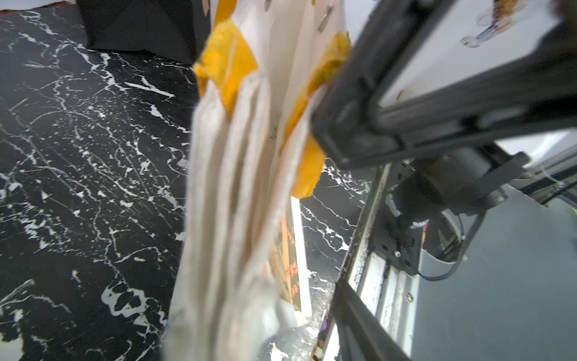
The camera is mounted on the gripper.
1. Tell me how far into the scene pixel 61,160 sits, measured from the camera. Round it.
25cm
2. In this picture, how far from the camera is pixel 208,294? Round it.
6cm
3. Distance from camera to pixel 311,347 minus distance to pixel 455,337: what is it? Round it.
-4cm
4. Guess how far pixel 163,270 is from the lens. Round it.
21cm
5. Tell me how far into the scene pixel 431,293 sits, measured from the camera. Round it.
27cm
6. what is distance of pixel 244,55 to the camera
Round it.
7cm
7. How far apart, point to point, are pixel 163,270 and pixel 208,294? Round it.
19cm
